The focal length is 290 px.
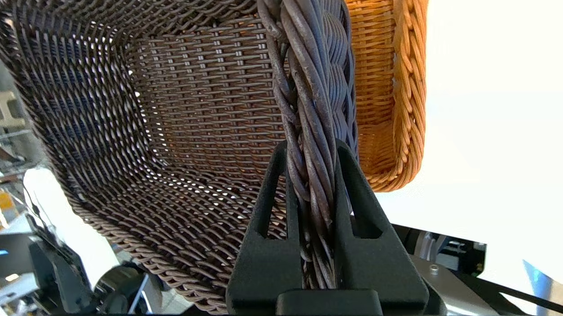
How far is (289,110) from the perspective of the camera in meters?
0.11

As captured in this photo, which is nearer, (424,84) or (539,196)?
(424,84)

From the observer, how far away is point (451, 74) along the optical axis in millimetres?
249

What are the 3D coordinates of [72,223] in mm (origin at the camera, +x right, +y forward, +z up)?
(-749, 1029, -236)

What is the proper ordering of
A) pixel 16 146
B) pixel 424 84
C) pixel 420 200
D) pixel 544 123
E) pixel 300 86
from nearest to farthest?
pixel 300 86 → pixel 424 84 → pixel 544 123 → pixel 420 200 → pixel 16 146

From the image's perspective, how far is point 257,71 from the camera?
0.26 m

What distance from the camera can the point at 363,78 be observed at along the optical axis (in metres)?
0.28

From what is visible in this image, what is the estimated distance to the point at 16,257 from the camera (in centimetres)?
113.5

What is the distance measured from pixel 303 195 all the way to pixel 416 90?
0.402ft

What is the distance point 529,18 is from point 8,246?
163.9cm

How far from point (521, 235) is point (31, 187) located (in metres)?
1.54

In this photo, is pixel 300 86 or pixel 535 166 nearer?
pixel 300 86

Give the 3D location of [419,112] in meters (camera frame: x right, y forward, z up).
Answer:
(0.091, 0.190, 0.030)

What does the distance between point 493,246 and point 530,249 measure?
0.03 meters

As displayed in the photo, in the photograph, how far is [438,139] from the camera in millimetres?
270

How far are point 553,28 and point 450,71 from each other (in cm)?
6.6

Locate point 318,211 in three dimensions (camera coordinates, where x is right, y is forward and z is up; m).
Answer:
(0.014, 0.109, -0.020)

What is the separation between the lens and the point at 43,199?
1.13m

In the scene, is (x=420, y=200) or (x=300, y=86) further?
(x=420, y=200)

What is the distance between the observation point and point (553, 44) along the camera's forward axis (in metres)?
0.21

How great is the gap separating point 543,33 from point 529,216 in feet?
0.48

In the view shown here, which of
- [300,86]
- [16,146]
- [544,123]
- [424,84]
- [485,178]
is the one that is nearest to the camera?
[300,86]

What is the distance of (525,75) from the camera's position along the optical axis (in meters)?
0.22
